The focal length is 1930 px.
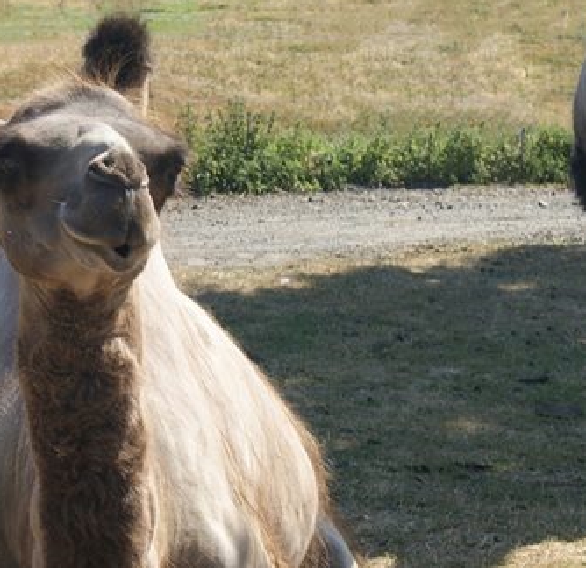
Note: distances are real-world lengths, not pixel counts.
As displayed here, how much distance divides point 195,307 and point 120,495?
57.0 inches

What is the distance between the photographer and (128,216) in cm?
373

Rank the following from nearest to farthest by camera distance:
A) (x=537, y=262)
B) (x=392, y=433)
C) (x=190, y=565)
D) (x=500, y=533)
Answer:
(x=190, y=565), (x=500, y=533), (x=392, y=433), (x=537, y=262)

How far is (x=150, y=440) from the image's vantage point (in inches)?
165

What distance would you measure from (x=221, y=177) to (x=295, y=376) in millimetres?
8233

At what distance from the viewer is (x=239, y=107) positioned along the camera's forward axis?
19.6 metres

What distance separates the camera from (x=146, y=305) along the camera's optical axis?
16.1 feet

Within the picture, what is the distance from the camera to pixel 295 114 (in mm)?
23838

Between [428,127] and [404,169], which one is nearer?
[404,169]

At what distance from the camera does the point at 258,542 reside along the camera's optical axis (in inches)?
193

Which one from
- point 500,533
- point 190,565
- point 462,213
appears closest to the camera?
point 190,565

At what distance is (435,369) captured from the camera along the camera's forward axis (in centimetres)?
1007

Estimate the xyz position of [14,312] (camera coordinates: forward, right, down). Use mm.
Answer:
(5001, -718, 75)

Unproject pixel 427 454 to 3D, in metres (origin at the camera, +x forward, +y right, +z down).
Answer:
(8.10, 0.56, 0.72)

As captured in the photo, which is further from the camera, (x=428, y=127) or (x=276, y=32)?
(x=276, y=32)

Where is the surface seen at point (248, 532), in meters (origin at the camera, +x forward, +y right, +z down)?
(4.86, -0.11, 0.62)

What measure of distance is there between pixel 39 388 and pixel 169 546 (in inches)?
27.6

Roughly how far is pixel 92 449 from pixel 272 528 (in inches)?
50.1

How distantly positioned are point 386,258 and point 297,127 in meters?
7.15

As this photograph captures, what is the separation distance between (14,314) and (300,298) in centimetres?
698

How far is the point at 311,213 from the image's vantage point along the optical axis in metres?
16.5

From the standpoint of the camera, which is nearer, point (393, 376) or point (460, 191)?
point (393, 376)

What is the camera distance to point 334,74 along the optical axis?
90.8ft
